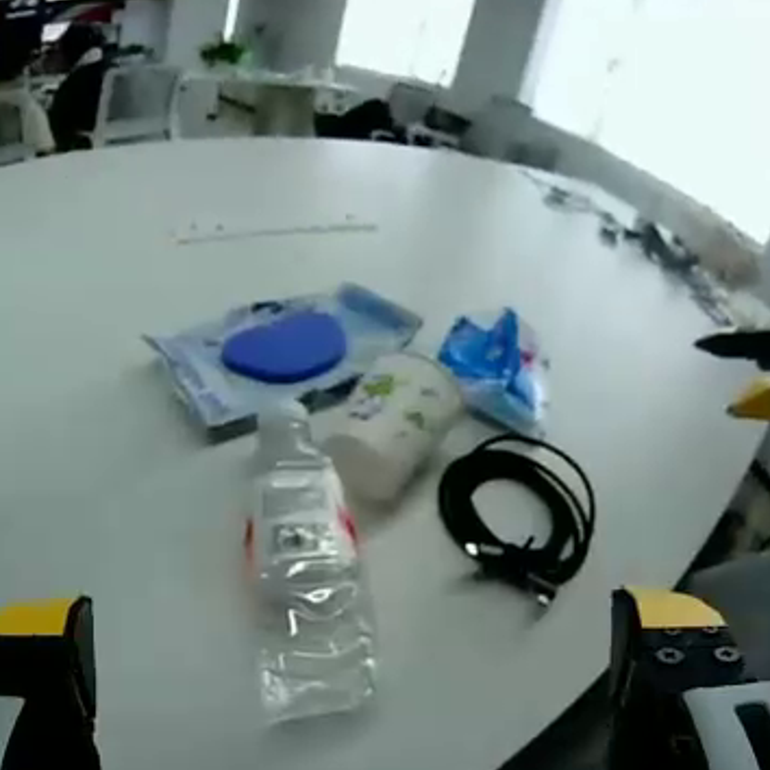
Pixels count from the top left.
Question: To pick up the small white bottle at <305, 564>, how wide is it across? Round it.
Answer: About 5cm.

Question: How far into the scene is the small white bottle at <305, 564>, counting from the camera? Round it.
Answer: About 19cm.

